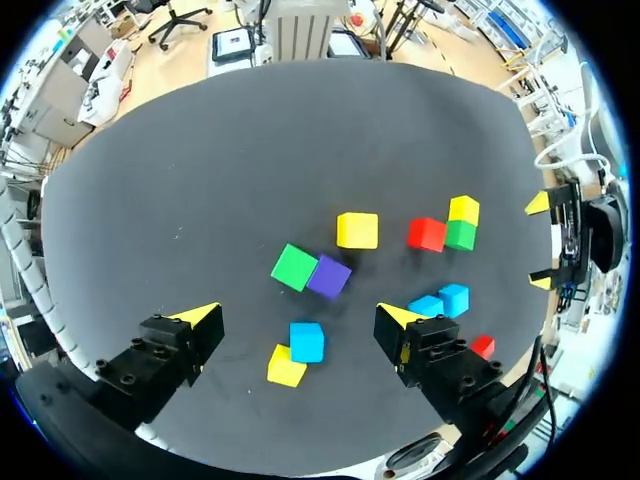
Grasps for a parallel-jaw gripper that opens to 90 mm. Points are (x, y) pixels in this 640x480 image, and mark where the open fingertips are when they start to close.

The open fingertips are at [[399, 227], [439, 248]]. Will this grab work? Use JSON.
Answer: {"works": true}

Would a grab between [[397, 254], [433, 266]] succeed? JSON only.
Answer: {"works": false, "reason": "slips"}

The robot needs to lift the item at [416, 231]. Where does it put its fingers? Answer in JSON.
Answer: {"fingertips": [[394, 251], [444, 222]]}

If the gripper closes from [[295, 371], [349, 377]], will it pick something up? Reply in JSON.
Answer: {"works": false, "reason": "finger_hits_object"}

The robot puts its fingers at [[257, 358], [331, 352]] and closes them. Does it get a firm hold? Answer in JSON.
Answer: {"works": true}

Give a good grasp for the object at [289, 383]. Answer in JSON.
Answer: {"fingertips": [[268, 337], [322, 361]]}

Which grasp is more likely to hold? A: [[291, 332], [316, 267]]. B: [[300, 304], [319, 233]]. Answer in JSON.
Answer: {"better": "B", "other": "finger_hits_object"}

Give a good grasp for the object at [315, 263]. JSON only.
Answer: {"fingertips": [[300, 297], [317, 240]]}

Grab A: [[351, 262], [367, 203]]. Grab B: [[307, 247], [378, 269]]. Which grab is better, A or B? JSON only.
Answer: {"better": "A", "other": "slips"}

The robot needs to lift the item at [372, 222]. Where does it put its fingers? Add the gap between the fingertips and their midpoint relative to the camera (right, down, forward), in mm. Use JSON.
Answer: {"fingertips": [[327, 230], [378, 232]], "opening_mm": 52, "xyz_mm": [46, -1, 200]}

